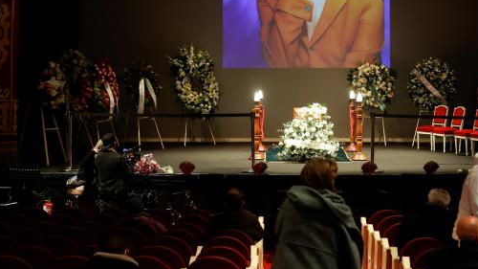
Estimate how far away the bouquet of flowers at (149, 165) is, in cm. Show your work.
Endpoints: (133, 167), (160, 167)
Actual span ≈ 34.8 cm
Span in the image = 160 - 133 = 27 px
Focal length ≈ 840 px
Distance = focal length · actual span / span in the image = 840 · 34.8 / 27 = 1082.7 cm
